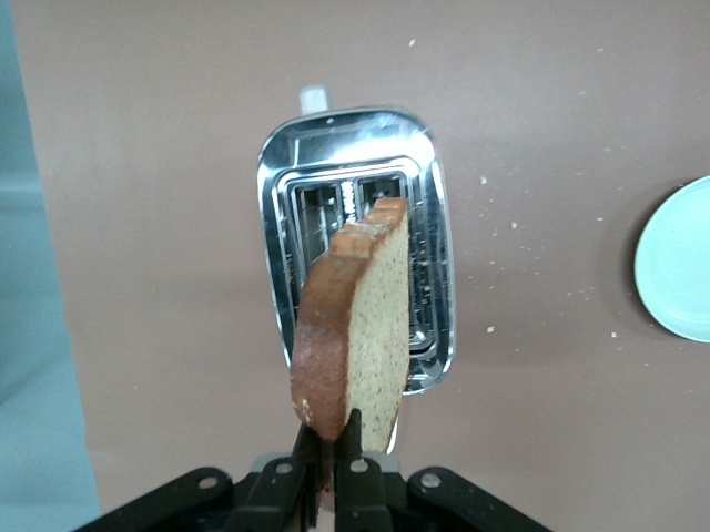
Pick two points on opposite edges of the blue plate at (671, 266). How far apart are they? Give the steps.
True span: about 16.0 cm
Opposite edges: (672, 195), (672, 331)
Span in pixels = 331 - 195 = 136 px
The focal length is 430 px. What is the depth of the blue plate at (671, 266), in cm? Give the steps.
Distance = focal length * true span / span in pixels = 430 * 16.0 / 136 = 50.6 cm
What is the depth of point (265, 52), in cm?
50.0
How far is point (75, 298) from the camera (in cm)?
58.0
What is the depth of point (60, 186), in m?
0.552
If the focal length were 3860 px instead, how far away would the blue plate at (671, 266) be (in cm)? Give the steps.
Distance = focal length * true span / span in pixels = 3860 * 16.0 / 136 = 454.1 cm
